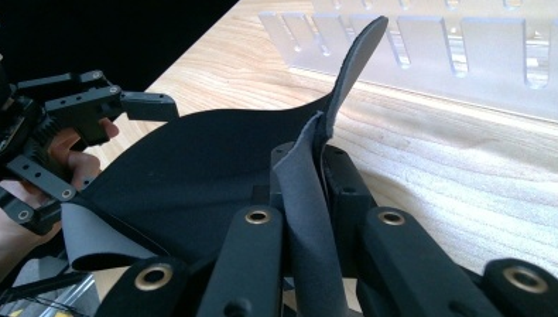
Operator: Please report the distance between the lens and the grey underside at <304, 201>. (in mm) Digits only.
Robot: 74
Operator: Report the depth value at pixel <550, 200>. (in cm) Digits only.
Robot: 15.2
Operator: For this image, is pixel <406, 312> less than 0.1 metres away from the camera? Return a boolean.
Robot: True
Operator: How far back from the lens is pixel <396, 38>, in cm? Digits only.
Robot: 20.1
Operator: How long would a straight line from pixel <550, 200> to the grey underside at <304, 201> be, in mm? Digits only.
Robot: 152
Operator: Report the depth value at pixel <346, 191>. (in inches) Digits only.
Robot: 3.2
